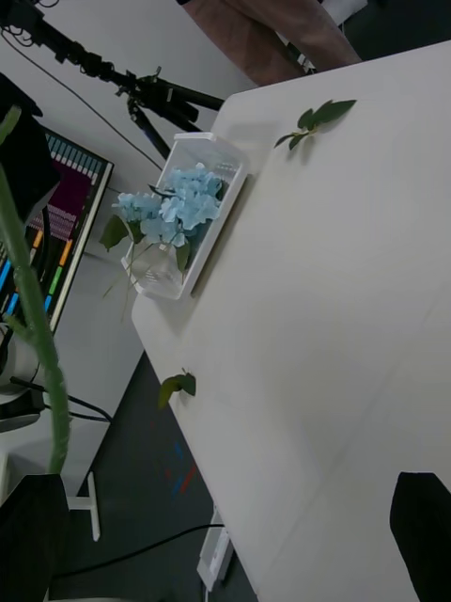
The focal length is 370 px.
[request] I'm trying to tell which is farther from the camera, the spot at pixel x=66, y=133 or the spot at pixel x=194, y=362.
[reply] Comparing how far the spot at pixel x=66, y=133 and the spot at pixel x=194, y=362 are from the camera, the farther is the spot at pixel x=66, y=133.
[request] How far back from the lens is the spot at pixel x=122, y=288?
[reply] The spot at pixel x=122, y=288 lies at roughly 2.66 metres from the camera.
[request] How far does the spot at pixel x=185, y=290 sit from the spot at pixel x=194, y=362?
[reply] A string stretched from the spot at pixel x=194, y=362 to the spot at pixel x=185, y=290 would measure 0.16 metres.
